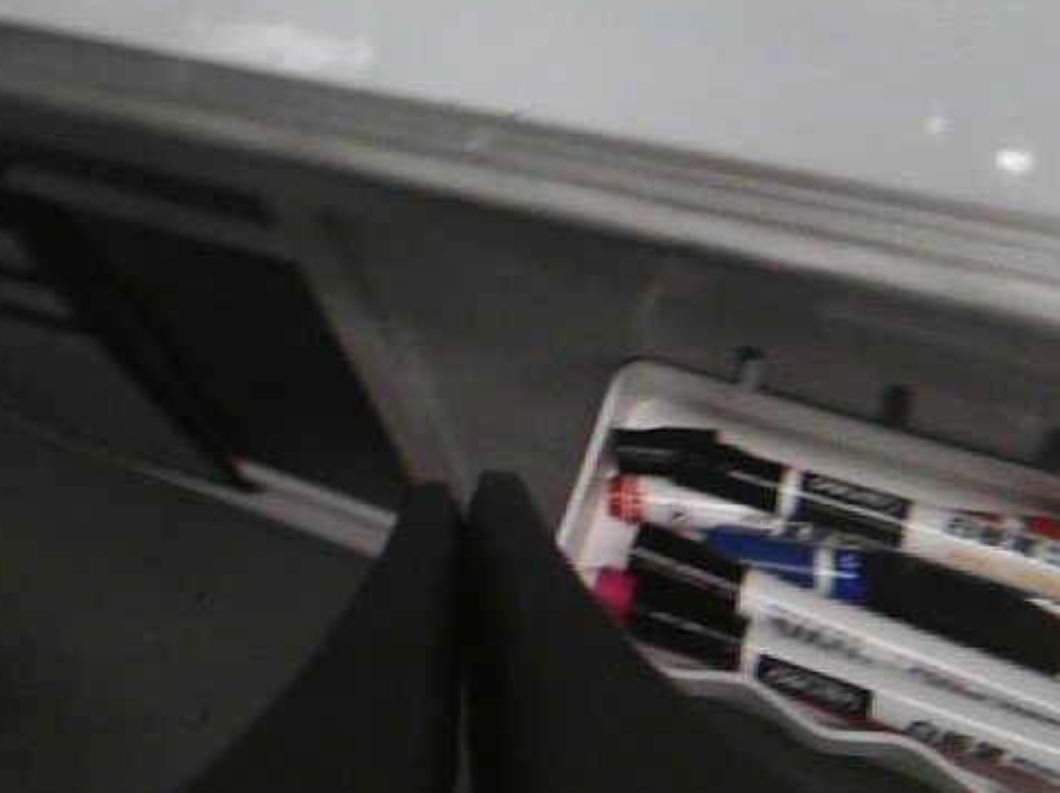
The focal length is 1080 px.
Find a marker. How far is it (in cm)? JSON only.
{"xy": [1017, 750], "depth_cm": 26.6}
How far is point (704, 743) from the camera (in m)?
0.07
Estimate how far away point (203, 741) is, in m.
1.04
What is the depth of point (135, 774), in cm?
104.2
